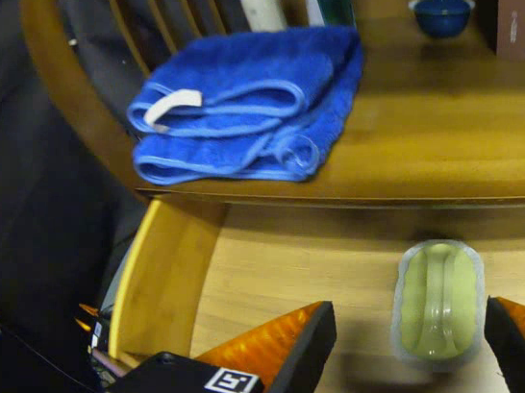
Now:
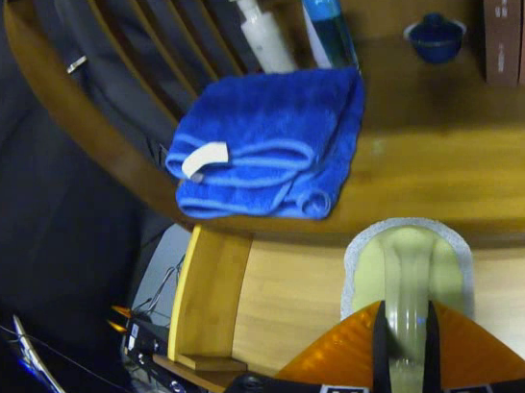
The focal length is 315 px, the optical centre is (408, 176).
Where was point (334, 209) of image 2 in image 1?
[321, 169]
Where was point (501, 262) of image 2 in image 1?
[514, 254]
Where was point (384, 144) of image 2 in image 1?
[383, 106]
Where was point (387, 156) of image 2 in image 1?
[388, 117]
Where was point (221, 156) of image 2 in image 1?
[192, 100]
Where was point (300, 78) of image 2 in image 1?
[294, 33]
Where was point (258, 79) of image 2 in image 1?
[247, 36]
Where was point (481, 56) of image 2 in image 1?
[490, 31]
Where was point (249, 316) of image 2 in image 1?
[212, 316]
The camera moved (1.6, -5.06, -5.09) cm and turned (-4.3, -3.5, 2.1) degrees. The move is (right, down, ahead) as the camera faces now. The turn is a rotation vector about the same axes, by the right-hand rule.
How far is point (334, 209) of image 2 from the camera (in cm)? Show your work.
Same point in image 1: (321, 169)
Lens distortion: too large to triangulate
Depth by eye: about 26.7 cm
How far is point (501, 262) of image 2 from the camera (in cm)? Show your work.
Same point in image 1: (514, 254)
Lens distortion: too large to triangulate
Depth by eye: about 31.8 cm
